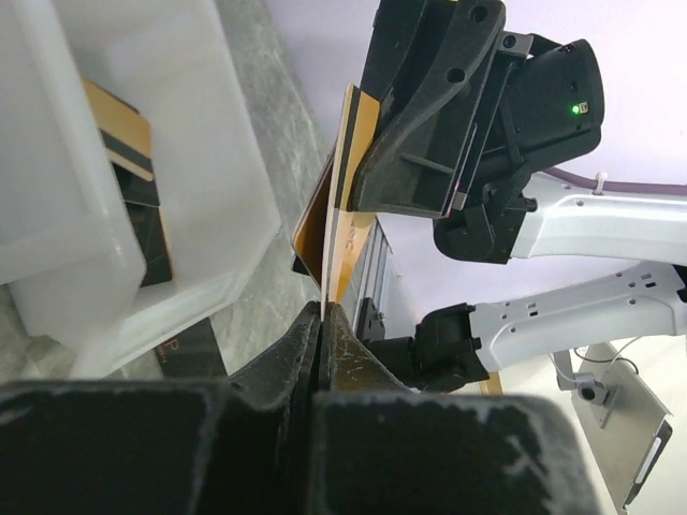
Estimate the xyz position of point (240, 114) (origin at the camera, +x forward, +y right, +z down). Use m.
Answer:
(0.236, -0.057, -0.082)

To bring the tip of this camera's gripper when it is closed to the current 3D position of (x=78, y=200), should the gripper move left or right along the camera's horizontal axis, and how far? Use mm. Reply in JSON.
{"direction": "left", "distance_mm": 91}

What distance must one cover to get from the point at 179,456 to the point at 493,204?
0.308 m

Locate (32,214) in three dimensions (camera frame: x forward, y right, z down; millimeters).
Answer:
(154, -114, -17)

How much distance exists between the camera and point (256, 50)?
45.3 cm

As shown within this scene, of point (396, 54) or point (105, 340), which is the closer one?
point (105, 340)

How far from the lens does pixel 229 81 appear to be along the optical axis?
0.233m

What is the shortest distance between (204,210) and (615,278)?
38.8cm

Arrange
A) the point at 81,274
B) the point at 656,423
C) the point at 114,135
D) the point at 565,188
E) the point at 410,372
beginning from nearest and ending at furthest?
1. the point at 81,274
2. the point at 114,135
3. the point at 565,188
4. the point at 410,372
5. the point at 656,423

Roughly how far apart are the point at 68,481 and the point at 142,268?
5.13 inches

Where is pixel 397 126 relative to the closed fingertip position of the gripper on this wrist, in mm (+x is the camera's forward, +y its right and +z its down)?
(15, 20, -71)

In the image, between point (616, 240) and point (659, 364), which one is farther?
point (659, 364)

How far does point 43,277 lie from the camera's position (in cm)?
16.2

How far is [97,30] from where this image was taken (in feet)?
0.760

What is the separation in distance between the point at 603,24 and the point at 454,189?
48.0 cm

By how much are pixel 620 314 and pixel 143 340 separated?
0.408 m

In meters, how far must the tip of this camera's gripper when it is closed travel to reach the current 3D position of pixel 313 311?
0.023

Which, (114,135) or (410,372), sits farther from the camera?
(410,372)

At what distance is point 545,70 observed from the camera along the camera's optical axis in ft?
0.838

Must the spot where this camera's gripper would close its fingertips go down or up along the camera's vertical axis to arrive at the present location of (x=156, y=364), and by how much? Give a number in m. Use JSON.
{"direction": "down", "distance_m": 0.042}

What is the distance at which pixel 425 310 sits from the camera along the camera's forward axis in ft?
2.863

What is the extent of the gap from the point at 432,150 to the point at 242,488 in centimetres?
18.3

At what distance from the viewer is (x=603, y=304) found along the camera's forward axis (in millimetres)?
400

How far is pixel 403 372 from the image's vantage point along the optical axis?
1.596 ft

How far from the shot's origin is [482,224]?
0.998 ft

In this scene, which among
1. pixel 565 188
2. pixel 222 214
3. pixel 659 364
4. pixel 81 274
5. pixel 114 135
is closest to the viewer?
pixel 81 274

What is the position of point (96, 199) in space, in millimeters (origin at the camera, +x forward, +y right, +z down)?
(139, -82, -20)
